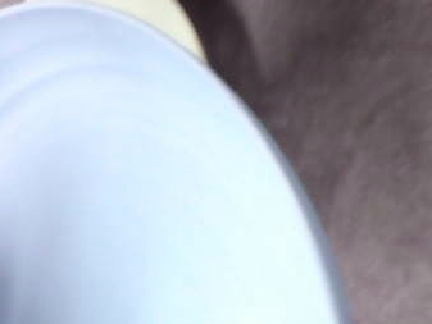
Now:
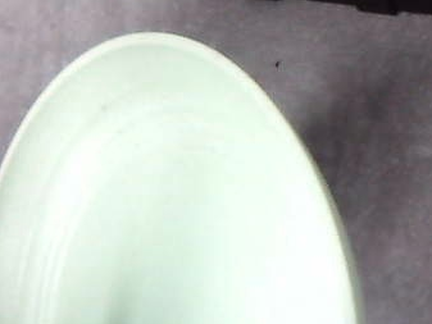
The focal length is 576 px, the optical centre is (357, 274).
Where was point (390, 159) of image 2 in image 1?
hidden
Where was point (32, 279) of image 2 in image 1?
out of view
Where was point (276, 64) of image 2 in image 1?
hidden
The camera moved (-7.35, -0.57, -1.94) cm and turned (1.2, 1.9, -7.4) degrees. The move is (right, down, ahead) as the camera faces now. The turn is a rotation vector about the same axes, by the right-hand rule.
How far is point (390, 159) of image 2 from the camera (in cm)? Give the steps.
Same point in image 1: hidden, so can't triangulate
Depth by eye: about 32.2 cm
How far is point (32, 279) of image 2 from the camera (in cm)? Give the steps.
Same point in image 1: out of view, so can't triangulate
Depth by eye: about 22.8 cm
